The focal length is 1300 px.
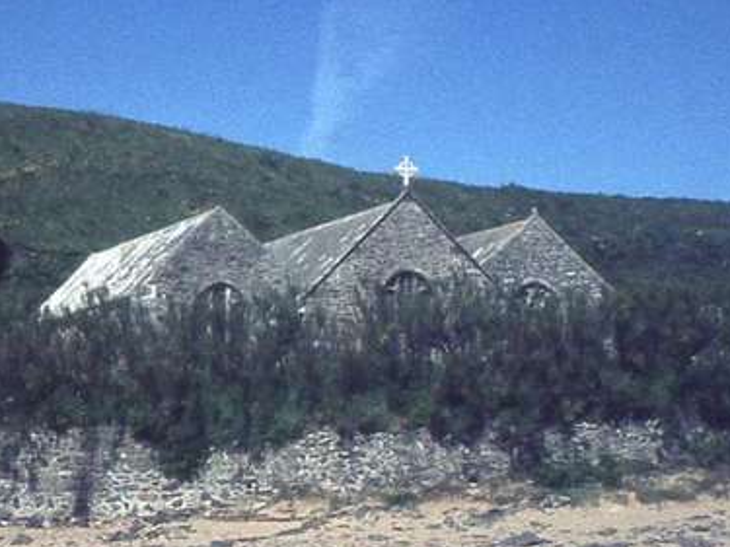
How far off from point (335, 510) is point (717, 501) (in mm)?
5895

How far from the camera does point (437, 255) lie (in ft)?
87.8

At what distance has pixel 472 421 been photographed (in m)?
21.2

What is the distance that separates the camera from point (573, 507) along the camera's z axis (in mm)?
20193

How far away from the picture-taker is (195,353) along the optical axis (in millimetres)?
21002

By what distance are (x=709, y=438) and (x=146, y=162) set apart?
115 ft

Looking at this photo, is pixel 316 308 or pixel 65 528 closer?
pixel 65 528

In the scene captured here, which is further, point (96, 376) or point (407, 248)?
point (407, 248)

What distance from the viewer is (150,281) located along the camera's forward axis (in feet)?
82.0

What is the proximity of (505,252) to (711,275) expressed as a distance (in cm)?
1981

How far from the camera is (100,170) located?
50.8 metres

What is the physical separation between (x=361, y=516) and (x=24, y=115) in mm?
40461

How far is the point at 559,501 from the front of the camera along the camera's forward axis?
20398mm

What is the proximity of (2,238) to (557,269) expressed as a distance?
20867 mm

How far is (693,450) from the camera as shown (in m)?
22.1

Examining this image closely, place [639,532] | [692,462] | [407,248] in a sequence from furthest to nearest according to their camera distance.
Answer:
1. [407,248]
2. [692,462]
3. [639,532]

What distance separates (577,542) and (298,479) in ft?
15.9

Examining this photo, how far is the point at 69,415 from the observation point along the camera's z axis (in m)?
19.9

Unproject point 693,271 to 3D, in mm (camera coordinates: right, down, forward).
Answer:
(11607, -70, 47344)

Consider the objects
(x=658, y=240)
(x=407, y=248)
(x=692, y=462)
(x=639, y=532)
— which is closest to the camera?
(x=639, y=532)

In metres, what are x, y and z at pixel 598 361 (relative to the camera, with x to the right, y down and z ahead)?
(3.87, 1.46, 22.13)

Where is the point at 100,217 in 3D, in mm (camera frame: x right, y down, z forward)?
(-9436, -2016, 45937)

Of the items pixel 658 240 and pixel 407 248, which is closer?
pixel 407 248
